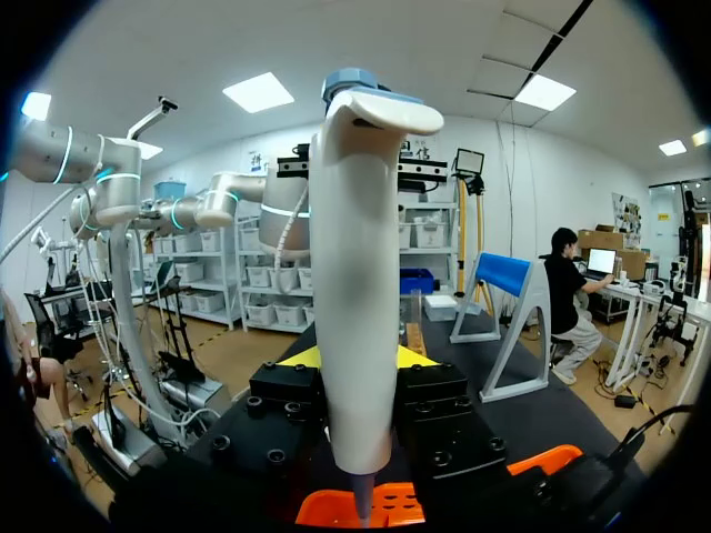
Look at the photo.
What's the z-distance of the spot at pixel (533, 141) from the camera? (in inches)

The spot at pixel (533, 141) sits about 88.7 in away.

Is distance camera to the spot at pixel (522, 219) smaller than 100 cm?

No

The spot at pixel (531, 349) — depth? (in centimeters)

I'd say 172.4 cm.

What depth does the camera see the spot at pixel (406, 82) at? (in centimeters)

About 183.5 cm from the camera.

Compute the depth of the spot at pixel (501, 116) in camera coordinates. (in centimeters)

Its depth is about 217.1 cm.

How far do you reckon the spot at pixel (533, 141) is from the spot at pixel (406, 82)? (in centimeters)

It's about 197.4 cm.

